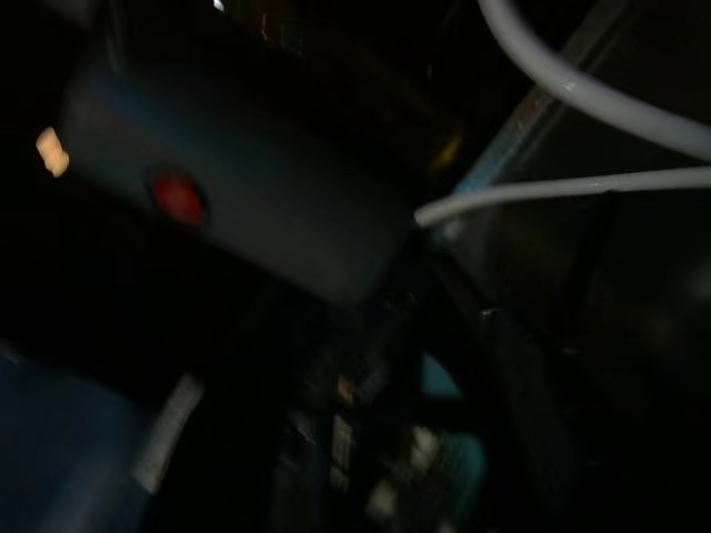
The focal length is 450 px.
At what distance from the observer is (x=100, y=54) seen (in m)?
0.28

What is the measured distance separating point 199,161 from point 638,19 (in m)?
0.31

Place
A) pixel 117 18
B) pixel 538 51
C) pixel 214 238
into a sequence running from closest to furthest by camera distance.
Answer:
pixel 538 51, pixel 117 18, pixel 214 238

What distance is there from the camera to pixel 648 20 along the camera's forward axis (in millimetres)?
305

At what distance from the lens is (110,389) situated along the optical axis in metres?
0.44

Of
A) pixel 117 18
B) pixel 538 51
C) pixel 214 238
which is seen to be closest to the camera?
pixel 538 51

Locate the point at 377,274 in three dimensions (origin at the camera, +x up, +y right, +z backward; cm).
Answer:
(-1.1, 1.3, -34.6)

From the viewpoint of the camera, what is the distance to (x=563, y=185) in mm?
301

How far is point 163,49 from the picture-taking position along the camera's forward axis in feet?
0.98

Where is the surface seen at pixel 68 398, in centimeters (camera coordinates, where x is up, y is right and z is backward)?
(-12.5, -26.4, -40.8)

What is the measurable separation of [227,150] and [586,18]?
10.57 inches

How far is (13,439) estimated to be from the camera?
1.200 feet

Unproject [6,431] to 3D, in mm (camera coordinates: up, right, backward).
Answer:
(-139, -286, -365)

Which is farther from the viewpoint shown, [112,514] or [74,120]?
[112,514]

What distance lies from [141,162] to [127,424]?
250 mm

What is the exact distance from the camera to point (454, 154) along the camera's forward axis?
0.37 m

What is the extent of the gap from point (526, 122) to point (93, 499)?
0.45 meters

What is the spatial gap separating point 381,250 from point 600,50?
20.5cm

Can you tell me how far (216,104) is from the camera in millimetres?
308

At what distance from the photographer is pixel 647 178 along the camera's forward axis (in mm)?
261

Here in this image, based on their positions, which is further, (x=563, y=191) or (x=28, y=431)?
(x=28, y=431)

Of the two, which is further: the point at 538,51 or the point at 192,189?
the point at 192,189

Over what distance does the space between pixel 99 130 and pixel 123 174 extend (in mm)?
31
